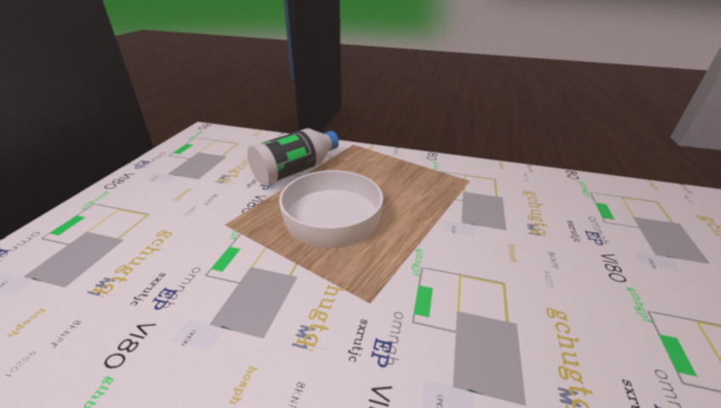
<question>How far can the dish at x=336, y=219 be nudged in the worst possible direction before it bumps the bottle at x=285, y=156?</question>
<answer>1.6 in</answer>
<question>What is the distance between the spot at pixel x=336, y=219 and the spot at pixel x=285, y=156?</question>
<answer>5.0 in</answer>
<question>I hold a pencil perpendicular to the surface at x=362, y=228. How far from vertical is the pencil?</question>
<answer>86 degrees</answer>
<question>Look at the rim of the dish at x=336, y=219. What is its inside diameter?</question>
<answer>4.9 in</answer>
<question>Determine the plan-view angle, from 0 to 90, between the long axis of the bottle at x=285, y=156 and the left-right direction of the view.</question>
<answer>42 degrees</answer>
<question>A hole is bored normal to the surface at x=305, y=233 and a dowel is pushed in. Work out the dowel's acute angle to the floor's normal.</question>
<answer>85 degrees</answer>
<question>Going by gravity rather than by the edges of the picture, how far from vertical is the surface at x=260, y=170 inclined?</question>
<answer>0 degrees</answer>
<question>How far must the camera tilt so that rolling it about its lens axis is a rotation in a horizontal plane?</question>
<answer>55 degrees</answer>
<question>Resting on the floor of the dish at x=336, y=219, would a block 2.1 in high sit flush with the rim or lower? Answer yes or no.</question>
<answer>No</answer>
